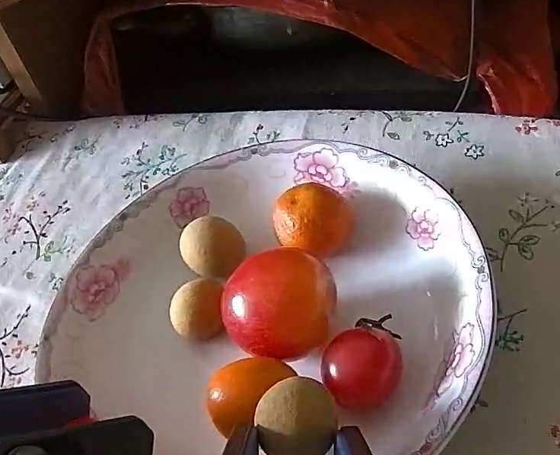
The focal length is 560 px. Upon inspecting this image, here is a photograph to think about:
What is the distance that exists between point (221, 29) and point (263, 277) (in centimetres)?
28.1

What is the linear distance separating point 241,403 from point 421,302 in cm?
8.0

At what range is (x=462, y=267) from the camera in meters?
0.200

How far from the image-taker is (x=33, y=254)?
1.057 ft

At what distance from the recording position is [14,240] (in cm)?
33.7

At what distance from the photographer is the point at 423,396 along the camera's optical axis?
18.4 centimetres

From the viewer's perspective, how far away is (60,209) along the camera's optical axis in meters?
0.346

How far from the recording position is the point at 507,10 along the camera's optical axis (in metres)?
0.385

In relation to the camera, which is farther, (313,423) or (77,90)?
(77,90)

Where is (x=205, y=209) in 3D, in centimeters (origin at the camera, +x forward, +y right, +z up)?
(27.5, -3.6, 0.9)

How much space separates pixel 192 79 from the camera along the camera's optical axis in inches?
17.11

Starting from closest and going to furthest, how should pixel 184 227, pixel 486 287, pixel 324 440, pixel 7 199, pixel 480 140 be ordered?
1. pixel 324 440
2. pixel 486 287
3. pixel 184 227
4. pixel 480 140
5. pixel 7 199

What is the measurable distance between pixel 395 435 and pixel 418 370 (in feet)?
0.091

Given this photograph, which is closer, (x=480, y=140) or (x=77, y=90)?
(x=480, y=140)

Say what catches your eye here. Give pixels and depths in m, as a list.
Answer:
- small orange (242, 392): 0.182 m
- round tan longan (295, 420): 0.134 m

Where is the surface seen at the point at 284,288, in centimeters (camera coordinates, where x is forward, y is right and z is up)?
(19.6, 0.1, -2.1)

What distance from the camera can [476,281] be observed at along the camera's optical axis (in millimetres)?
189

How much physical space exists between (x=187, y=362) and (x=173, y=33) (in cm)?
28.5
